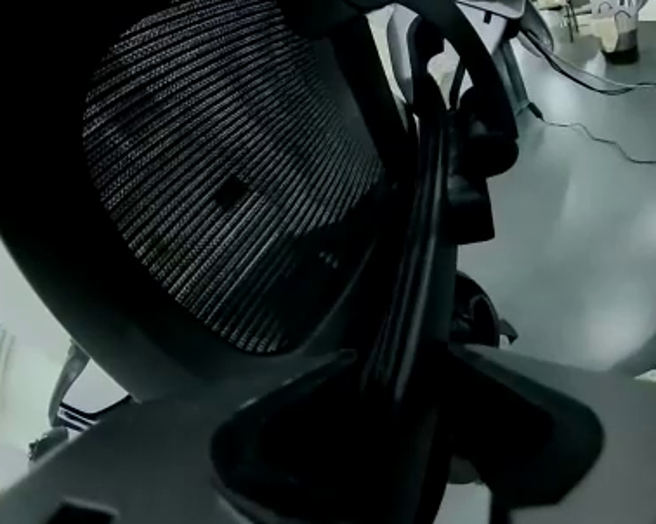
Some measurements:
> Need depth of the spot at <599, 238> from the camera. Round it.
28in
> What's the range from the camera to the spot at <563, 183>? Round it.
36in
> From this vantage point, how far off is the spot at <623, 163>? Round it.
27in
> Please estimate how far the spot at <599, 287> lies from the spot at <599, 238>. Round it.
9in
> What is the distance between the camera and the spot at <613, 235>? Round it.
26in
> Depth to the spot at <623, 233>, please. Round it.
24in
